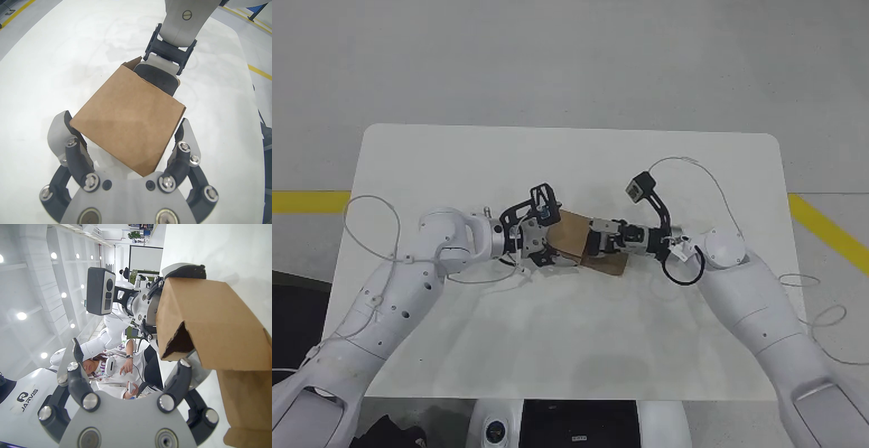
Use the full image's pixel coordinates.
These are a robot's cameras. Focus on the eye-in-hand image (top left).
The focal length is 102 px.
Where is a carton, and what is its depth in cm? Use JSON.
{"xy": [127, 126], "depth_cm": 8.8}
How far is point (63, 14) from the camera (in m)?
0.24
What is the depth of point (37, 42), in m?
0.20
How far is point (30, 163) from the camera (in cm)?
13.3
